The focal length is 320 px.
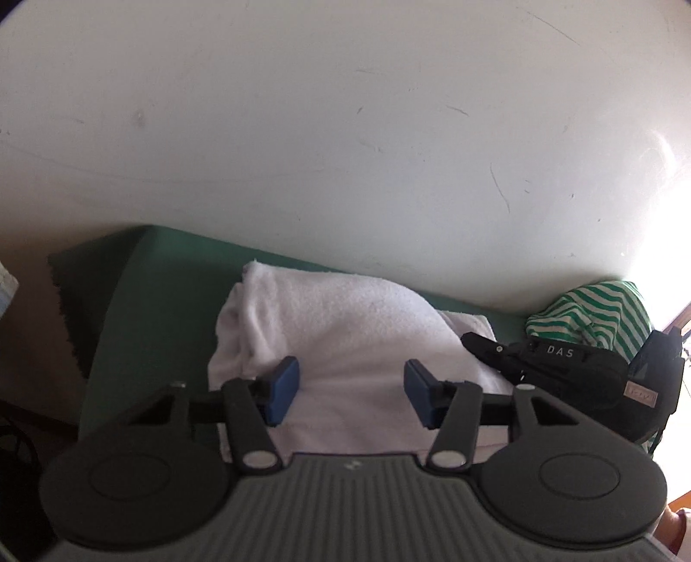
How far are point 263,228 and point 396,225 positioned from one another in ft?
0.34

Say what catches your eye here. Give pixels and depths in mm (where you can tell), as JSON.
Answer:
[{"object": "green-and-white striped garment", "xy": [596, 311], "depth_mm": 398}, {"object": "white towel", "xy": [340, 332]}, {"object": "white wall", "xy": [345, 129], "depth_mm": 190}]

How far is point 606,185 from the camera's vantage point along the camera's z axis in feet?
0.89

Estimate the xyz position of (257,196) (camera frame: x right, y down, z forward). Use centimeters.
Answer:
(-6.8, -6.2, 20.9)

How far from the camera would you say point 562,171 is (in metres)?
0.25

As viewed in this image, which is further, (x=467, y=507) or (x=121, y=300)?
(x=121, y=300)

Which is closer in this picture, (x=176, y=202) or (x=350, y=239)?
(x=176, y=202)

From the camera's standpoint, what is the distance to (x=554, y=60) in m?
0.17

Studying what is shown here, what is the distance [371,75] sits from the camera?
166 millimetres

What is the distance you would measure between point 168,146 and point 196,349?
12.7 centimetres

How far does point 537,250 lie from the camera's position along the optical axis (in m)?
0.32

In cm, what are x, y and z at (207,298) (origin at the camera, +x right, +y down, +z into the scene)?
(-9.7, 0.8, 19.4)

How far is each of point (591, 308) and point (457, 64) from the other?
42.2cm

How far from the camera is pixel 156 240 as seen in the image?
0.20 m

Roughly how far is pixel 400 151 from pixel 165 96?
160 millimetres

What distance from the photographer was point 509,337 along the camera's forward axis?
364mm

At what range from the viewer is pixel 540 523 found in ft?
0.13

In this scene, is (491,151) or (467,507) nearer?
(467,507)
